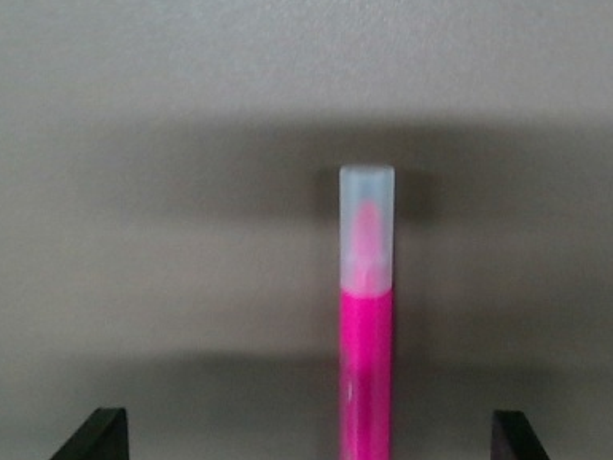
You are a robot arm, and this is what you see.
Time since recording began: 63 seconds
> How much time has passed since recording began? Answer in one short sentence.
63 seconds have passed since recording began.
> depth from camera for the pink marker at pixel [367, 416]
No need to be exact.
19 cm
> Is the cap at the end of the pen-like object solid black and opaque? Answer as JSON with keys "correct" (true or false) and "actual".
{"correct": false, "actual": "the cap is clear or translucent, with a pink tip visible inside"}
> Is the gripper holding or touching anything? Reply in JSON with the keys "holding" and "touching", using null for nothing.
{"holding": null, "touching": null}
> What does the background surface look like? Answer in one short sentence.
It is a plain grey surface with soft, blurry shadows across it.
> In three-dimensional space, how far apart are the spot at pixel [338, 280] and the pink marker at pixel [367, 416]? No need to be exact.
4 cm
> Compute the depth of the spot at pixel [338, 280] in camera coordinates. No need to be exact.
19 cm
